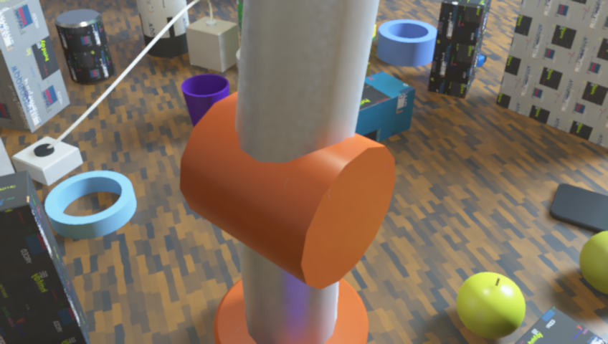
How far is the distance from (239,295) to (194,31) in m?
0.577

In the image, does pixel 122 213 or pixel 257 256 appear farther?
pixel 122 213

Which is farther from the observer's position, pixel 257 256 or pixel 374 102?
pixel 374 102

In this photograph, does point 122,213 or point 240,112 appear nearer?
point 240,112

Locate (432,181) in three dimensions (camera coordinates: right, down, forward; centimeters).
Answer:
(17.1, 1.3, 70.1)

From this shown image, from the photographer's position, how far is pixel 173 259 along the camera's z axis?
0.588 m

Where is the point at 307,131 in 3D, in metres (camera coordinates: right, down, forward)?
(0.002, -0.025, 0.325)

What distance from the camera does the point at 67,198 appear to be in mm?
659

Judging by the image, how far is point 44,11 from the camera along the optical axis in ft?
3.928

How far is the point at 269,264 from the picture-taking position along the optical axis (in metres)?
0.386

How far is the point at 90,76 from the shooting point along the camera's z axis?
2.957 feet

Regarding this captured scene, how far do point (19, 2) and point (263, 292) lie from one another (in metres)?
0.587

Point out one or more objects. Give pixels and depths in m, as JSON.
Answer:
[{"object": "can", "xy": [84, 46], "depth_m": 0.870}]

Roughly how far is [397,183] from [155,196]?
314 millimetres

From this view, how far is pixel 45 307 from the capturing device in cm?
43.5

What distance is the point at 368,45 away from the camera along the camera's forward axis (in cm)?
32.2

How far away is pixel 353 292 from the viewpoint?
50.6 centimetres

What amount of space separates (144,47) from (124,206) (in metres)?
0.514
